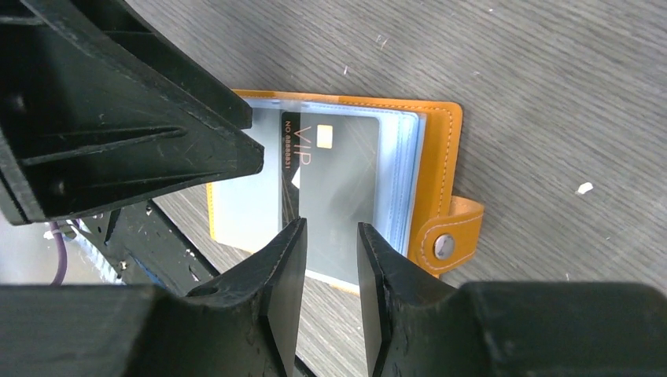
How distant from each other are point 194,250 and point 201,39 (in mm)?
155

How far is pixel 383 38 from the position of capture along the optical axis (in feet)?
0.51

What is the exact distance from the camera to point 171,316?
0.121 feet

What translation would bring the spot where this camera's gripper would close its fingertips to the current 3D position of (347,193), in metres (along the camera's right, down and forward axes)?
(0.009, -0.015, 0.016)

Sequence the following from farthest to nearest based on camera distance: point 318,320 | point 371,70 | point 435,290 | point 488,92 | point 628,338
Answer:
point 318,320 > point 371,70 > point 488,92 > point 435,290 > point 628,338

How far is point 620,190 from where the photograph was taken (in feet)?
0.41

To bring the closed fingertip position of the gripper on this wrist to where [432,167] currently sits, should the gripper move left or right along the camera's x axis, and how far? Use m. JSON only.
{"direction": "right", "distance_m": 0.045}

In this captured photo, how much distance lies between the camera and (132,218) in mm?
299

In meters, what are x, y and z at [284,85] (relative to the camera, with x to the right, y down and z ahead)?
(-0.028, -0.058, 0.188)

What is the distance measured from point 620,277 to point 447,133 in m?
0.09

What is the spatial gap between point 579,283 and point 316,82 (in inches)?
6.35

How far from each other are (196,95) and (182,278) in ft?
0.58

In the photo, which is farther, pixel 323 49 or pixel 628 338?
pixel 323 49

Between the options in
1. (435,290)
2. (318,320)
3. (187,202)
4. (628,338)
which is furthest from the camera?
(187,202)

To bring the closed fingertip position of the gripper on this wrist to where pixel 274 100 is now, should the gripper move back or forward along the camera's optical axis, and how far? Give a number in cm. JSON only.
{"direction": "forward", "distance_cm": 2.9}

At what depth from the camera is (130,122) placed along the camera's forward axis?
0.391 ft

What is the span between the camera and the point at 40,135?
0.358 ft

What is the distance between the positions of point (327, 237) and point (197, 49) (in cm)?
14.7

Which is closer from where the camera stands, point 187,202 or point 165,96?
point 165,96

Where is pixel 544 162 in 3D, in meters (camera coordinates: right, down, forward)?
(0.083, -0.011, 0.134)

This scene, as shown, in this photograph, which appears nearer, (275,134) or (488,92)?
(488,92)

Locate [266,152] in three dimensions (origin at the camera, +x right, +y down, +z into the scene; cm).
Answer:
(-3.8, -2.0, 18.6)

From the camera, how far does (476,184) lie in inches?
5.86

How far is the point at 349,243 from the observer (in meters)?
0.17

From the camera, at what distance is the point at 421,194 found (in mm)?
152

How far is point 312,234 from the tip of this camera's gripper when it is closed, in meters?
0.04
